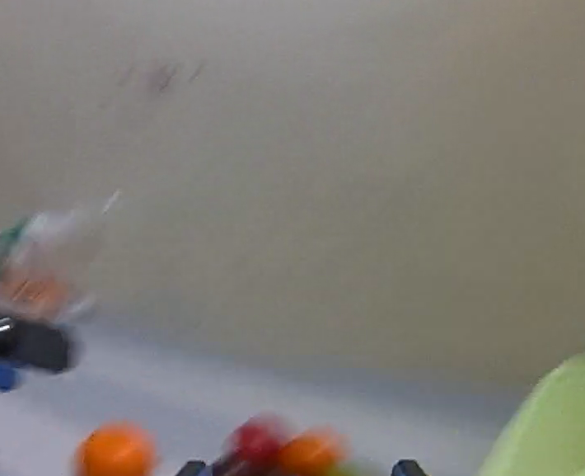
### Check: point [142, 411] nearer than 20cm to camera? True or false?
false

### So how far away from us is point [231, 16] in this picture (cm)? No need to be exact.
47

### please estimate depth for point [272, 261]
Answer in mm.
493

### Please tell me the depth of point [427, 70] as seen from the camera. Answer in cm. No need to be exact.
39

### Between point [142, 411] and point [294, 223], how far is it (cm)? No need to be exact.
18

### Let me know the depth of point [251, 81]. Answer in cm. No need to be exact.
47

